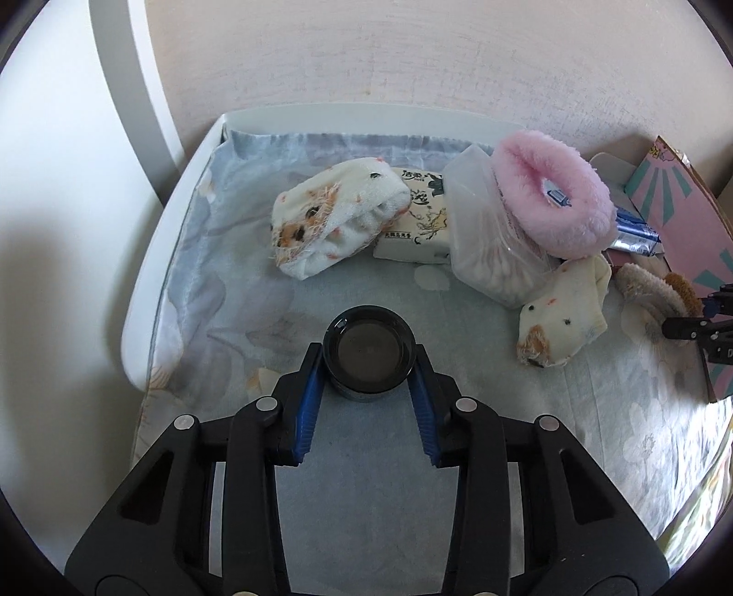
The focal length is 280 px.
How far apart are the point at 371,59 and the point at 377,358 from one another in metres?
0.199

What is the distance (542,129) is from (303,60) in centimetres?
20.9

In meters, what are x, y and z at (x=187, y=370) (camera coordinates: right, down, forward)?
(-0.083, 0.038, 0.108)

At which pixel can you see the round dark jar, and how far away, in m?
(369, 355), 0.104 m

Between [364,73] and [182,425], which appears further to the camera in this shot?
[364,73]

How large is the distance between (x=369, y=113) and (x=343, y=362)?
18.9 cm

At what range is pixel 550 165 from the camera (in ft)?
0.330

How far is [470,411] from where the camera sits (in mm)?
71

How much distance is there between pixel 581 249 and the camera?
0.335ft

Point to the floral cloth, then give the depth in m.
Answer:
(220, 294), 0.131 m

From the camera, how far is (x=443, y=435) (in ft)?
0.220

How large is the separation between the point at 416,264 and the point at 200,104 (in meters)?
0.213

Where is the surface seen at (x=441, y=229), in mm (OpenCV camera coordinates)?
(40, -31, 143)

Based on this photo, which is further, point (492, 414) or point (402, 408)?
point (402, 408)

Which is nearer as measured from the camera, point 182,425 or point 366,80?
point 182,425

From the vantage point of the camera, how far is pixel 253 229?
155mm

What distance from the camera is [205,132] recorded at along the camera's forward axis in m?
0.186

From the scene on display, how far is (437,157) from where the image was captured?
213 millimetres

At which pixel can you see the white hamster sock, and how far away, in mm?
(337, 218), 125 mm

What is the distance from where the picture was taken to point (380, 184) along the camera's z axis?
12.5cm
